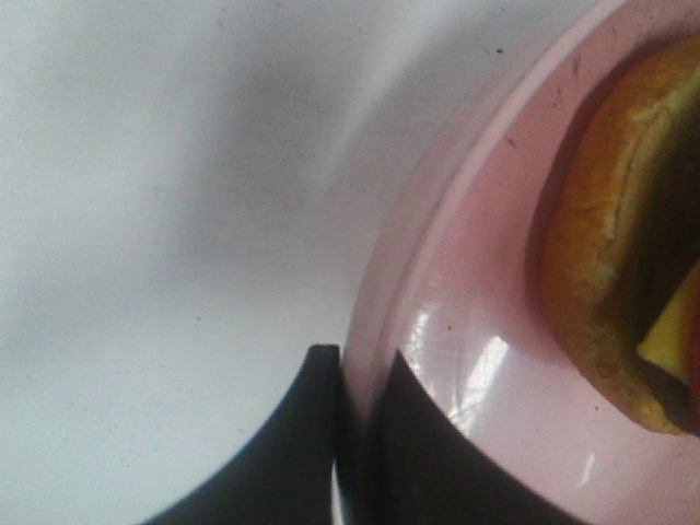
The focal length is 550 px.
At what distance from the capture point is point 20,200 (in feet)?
0.470

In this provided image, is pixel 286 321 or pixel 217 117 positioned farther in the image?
pixel 286 321

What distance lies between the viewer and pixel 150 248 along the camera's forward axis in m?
0.162

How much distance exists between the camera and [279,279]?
0.605 feet

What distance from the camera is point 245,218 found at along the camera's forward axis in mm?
172

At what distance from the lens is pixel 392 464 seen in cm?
7.3

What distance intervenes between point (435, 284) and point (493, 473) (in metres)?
0.049

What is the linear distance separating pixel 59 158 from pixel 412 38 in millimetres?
111

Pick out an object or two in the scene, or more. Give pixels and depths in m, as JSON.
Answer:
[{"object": "round pink plate", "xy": [481, 275], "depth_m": 0.121}, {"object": "tall golden-bun burger", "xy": [596, 252], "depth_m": 0.115}]

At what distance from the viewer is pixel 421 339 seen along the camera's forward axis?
0.382ft

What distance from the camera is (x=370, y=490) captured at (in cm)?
9.0

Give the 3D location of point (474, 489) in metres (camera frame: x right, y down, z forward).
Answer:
(0.015, 0.030, 0.066)

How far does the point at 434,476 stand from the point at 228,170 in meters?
0.118

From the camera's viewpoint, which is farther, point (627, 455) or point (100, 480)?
point (100, 480)

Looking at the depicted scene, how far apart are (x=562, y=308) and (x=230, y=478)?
0.277ft

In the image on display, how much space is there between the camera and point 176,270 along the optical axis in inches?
6.59

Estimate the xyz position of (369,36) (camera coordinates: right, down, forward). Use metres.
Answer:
(0.006, -0.064, 0.171)

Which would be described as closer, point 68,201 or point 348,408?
point 348,408
